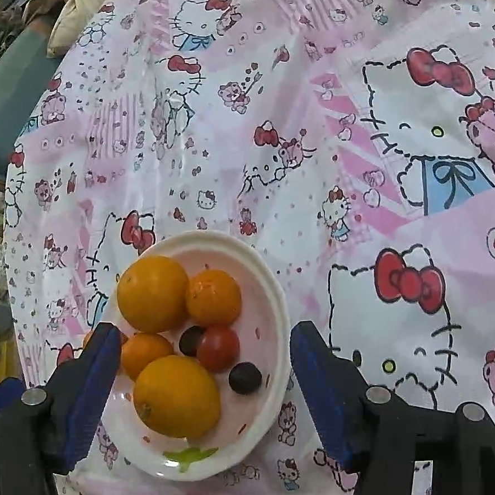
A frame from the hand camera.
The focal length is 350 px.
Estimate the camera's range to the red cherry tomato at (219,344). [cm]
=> 23.1 centimeters.
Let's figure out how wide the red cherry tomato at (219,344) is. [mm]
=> 30 millimeters.
